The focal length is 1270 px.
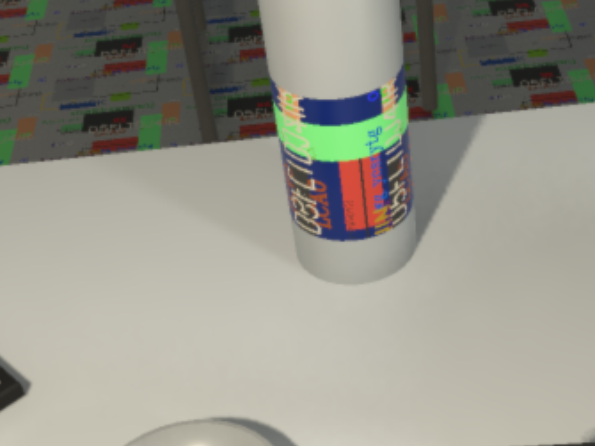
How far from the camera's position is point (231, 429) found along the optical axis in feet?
2.502

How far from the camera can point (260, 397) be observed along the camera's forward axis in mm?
815

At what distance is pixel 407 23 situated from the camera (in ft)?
7.893

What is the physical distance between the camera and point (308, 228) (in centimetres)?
87.3

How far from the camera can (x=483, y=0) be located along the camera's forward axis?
244.4 centimetres
